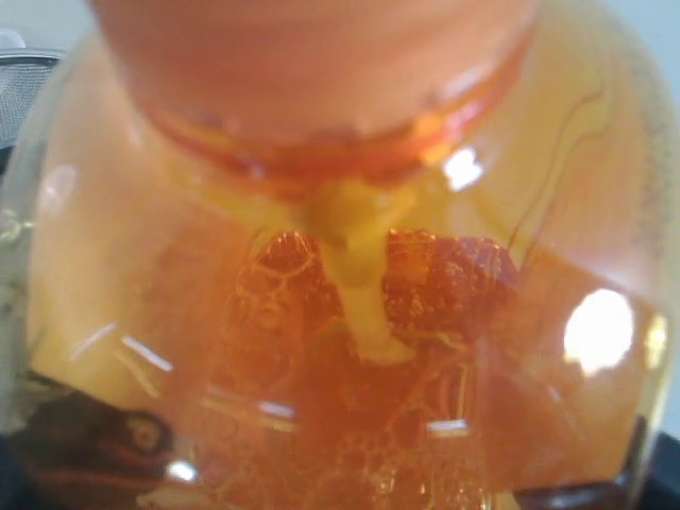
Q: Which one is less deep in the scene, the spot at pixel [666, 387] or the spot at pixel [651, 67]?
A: the spot at pixel [666, 387]
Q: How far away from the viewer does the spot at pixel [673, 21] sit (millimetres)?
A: 322 mm
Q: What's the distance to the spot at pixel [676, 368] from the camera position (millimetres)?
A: 223 mm
